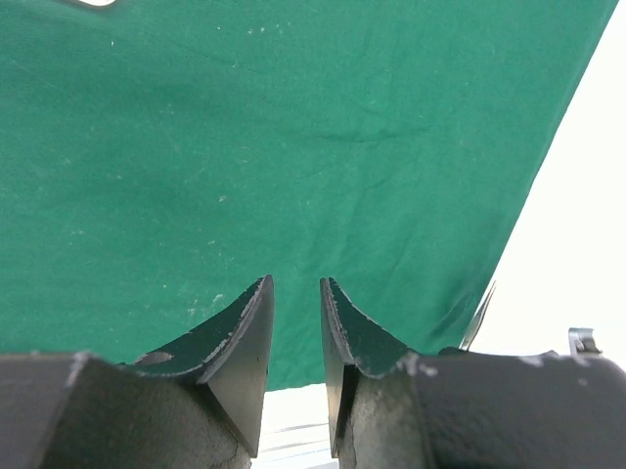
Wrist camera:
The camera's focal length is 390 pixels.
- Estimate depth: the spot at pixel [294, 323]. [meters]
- The spot at pixel [294, 323] sits about 0.386 m away.
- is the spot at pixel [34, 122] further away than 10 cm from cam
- Yes.
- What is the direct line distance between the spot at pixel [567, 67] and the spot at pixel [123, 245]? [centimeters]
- Estimated: 48.9 cm.
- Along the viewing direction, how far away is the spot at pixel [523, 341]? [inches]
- 25.8 in or so.
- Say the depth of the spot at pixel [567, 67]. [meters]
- It's about 0.425 m away.
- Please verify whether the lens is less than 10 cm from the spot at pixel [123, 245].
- No.
